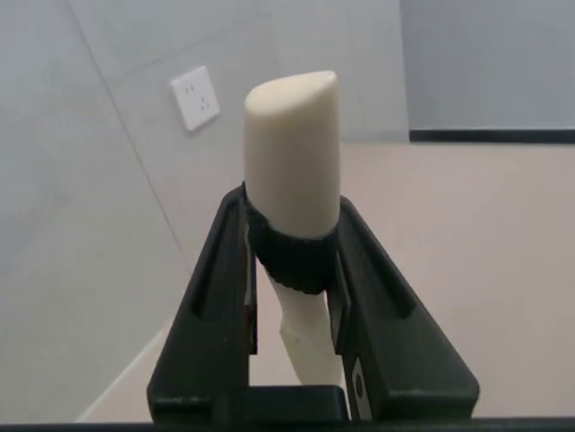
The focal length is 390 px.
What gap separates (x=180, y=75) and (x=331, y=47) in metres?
0.553

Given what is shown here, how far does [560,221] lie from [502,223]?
0.291 feet

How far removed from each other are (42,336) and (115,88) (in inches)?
13.91

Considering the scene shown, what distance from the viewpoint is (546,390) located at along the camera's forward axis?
48.2 cm

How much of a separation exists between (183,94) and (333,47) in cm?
56.1

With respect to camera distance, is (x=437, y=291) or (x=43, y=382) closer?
(x=43, y=382)

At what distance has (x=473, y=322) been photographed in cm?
58.7

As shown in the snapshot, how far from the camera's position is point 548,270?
64.9cm

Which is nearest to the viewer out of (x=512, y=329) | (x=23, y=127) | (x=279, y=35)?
(x=23, y=127)

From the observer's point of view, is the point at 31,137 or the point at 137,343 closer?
the point at 31,137

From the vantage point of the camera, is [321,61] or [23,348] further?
[321,61]

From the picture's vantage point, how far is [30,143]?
17.69 inches

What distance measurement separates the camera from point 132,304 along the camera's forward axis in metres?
0.613

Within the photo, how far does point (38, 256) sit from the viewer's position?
0.474 meters

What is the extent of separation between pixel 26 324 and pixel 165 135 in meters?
0.339

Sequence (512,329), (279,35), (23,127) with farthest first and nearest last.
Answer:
(279,35) → (512,329) → (23,127)

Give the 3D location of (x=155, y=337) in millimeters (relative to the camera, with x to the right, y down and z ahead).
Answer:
(-231, 212, 664)

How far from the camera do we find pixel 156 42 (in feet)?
1.915

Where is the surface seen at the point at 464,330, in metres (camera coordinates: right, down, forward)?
(0.253, 0.164, 0.577)

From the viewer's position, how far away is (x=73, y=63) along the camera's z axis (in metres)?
0.480

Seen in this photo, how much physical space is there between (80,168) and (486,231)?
70.4 centimetres

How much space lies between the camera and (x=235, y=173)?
791 mm

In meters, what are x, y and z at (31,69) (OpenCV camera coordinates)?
(-0.301, -0.173, 0.438)
